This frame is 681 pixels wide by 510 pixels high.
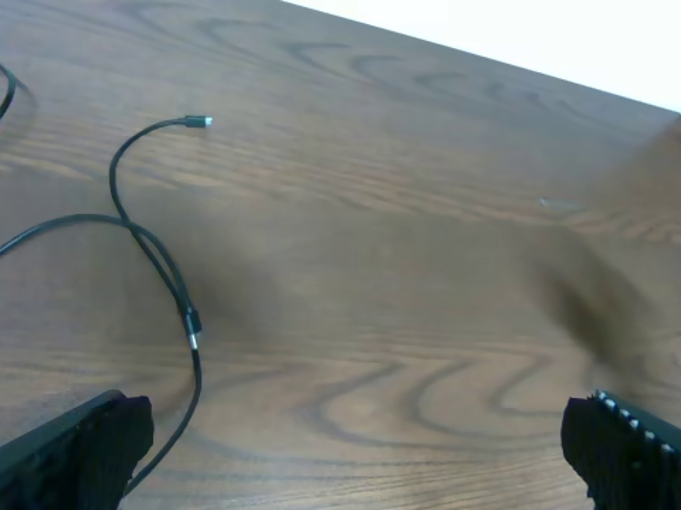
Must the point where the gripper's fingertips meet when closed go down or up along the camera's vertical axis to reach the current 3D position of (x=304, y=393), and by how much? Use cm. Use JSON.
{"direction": "down", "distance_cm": 8.6}

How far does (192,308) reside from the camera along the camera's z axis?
400 mm

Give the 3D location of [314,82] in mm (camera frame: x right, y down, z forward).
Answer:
(-34, -222, 597)

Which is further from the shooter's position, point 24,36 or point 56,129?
point 24,36

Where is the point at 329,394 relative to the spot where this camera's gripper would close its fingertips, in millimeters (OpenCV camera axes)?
(-13, 90, 313)

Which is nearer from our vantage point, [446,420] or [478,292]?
[446,420]

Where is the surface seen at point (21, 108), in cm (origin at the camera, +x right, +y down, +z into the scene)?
(-29.7, -13.7, 43.9)

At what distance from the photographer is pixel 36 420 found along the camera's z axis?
12.94 inches

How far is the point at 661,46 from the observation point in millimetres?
807

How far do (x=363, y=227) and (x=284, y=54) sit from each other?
26.7 cm

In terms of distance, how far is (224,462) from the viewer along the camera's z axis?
1.165 feet

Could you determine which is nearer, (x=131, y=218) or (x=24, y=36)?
(x=131, y=218)

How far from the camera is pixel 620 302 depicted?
0.60 metres

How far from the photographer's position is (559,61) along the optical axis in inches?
31.92

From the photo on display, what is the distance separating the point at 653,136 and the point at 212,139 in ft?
2.76

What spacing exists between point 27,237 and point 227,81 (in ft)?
0.91

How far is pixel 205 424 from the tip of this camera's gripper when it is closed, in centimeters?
30.6

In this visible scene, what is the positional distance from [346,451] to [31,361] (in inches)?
9.90

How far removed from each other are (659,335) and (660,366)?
4.8cm

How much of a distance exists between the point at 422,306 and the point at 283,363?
0.16 metres

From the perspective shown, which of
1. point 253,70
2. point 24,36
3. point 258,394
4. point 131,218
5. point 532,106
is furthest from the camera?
point 532,106

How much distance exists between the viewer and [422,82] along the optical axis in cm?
67.9

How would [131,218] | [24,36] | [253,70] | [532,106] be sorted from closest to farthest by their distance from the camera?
[131,218] → [24,36] → [253,70] → [532,106]

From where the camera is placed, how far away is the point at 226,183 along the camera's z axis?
0.48 m

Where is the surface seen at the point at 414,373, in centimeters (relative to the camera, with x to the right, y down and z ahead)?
(7.3, 11.5, 44.7)

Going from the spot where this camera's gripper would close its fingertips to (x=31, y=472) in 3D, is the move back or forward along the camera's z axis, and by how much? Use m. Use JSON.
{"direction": "back", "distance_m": 0.030}

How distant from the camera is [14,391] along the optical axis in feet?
1.09
